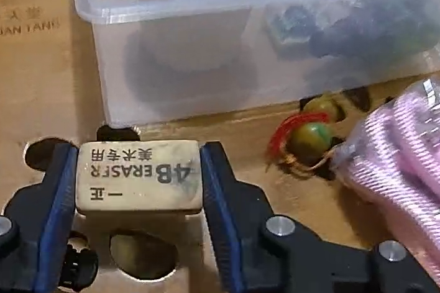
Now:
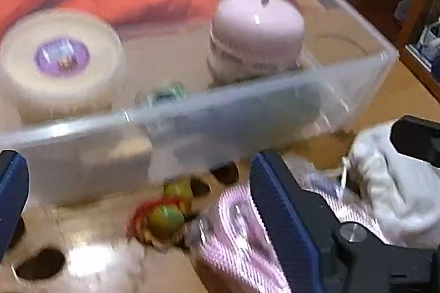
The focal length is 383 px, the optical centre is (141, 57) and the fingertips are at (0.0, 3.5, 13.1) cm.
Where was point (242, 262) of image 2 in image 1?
[401, 186]
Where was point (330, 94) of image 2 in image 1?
out of view
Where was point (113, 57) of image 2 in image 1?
out of view
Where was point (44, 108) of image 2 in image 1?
out of view
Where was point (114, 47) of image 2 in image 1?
out of view
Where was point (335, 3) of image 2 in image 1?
out of view
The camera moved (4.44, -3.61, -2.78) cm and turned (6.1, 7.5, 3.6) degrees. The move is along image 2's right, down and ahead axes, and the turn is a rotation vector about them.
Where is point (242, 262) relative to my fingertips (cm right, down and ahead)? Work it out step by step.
Match in image 1: (401, 186)
Lens distortion: too large to triangulate
Estimated depth ~ 15.4 cm
Right of the camera ~ 4.7 cm
Down from the camera ~ 9.5 cm
From the fingertips = (right, down, depth) - fingertips = (4.7, 9.5, 15.4) - (0.0, 3.5, 13.1) = (4.7, 6.0, 2.3) cm
Between the fingers? no
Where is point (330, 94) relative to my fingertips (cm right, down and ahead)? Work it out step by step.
Match in image 1: out of view, so can't triangulate
Estimated depth ~ 20.7 cm
Right of the camera ~ 11.3 cm
Down from the camera ~ 2.2 cm
From the fingertips = (right, down, depth) - fingertips = (11.3, 2.2, 20.7) - (0.0, 3.5, 13.1) = (11.3, -1.3, 7.6) cm
Between the fingers? no
